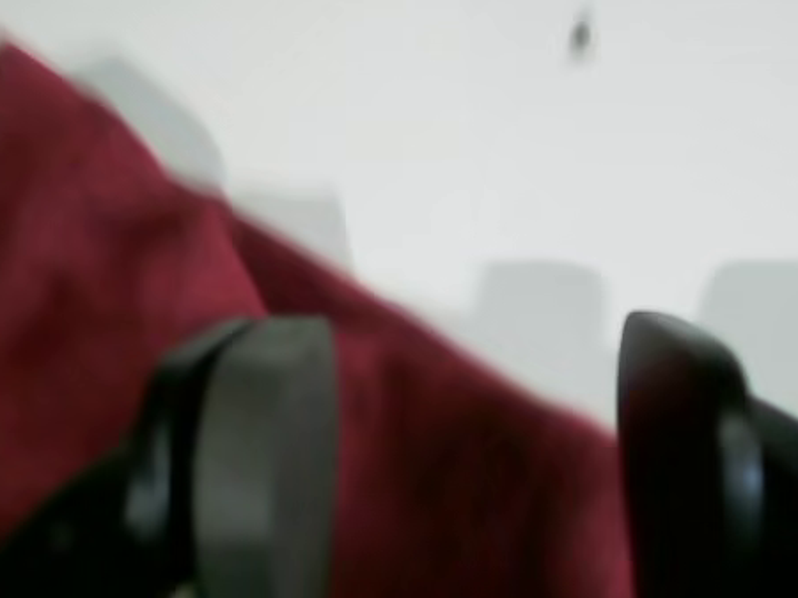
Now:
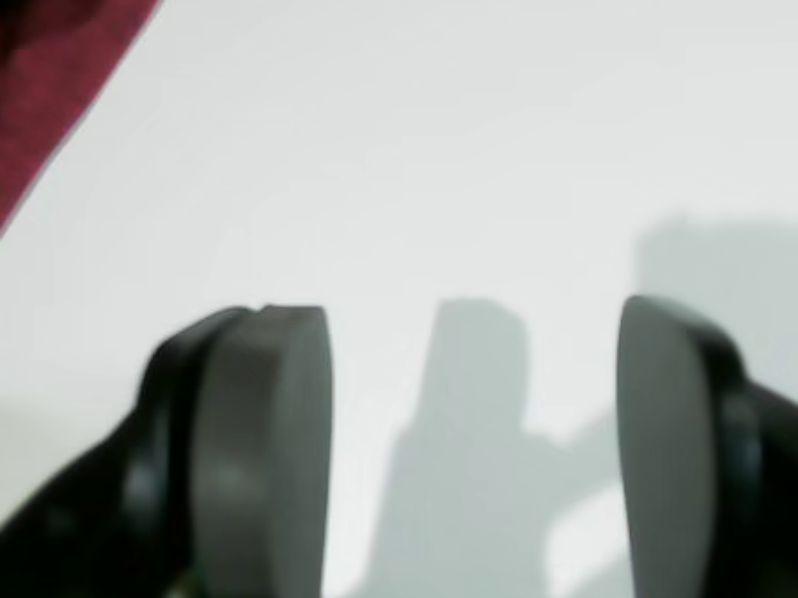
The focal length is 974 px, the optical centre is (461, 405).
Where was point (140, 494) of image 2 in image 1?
on the gripper
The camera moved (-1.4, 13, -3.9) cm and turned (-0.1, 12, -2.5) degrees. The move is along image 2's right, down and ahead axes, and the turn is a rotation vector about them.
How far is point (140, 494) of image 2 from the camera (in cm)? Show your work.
Match in image 1: it moves with the camera, so can't triangulate
Depth ≈ 8.3 cm
